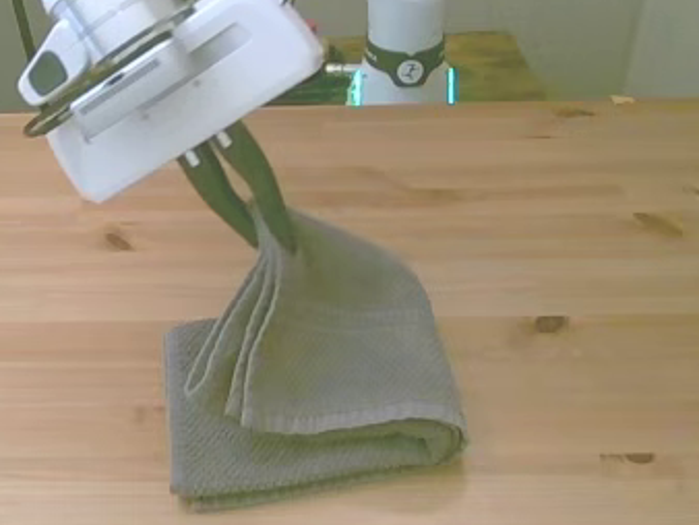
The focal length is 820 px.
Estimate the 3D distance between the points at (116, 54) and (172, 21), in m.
0.042
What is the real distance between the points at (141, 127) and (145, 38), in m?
0.064
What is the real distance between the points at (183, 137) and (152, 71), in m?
0.049
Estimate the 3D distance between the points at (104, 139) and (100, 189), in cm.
3.8
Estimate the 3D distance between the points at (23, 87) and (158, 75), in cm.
9.2
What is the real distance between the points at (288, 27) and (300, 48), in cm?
1.5
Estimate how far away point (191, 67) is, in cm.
53.9
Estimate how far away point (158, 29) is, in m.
0.531
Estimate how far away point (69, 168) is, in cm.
57.5
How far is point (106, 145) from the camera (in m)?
0.567
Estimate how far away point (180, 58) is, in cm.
53.9
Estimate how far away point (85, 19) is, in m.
0.513
